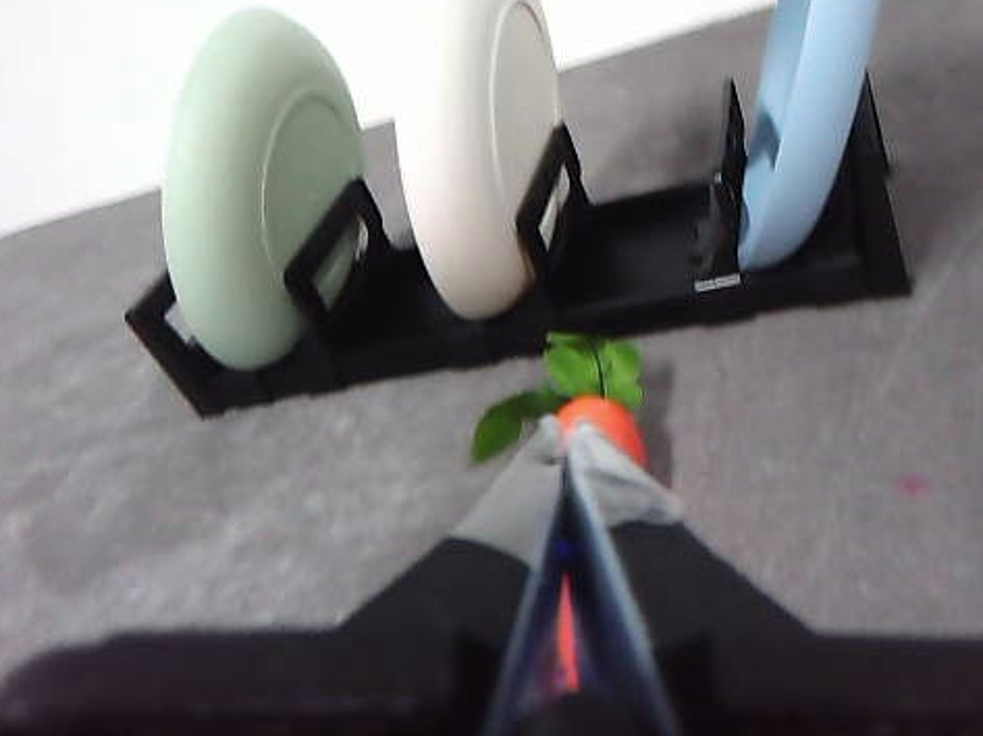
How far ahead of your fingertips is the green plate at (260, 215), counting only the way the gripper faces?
33 cm

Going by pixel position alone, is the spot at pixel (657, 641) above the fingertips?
no

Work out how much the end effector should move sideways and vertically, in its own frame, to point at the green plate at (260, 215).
left by 15 cm, down by 7 cm

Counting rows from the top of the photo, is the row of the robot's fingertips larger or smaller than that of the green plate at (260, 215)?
larger

